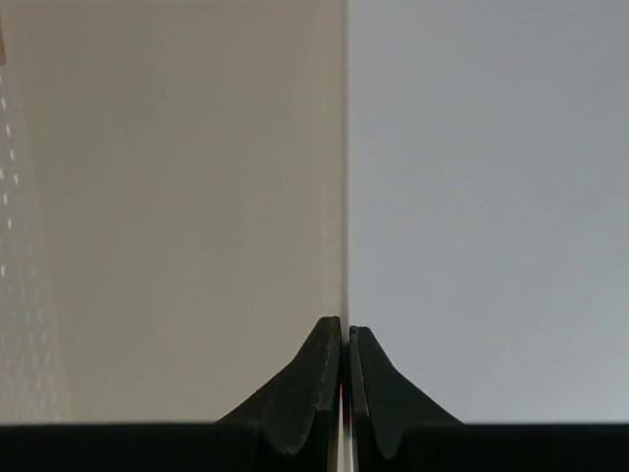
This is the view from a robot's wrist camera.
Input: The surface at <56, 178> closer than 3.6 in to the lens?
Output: nope
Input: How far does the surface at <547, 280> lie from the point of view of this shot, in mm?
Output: 560 mm
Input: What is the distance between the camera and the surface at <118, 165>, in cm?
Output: 22.5 cm
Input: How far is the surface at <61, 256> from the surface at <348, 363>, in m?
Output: 0.173 m
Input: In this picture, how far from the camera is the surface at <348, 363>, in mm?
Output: 109 mm
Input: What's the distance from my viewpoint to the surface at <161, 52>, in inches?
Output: 8.4 in
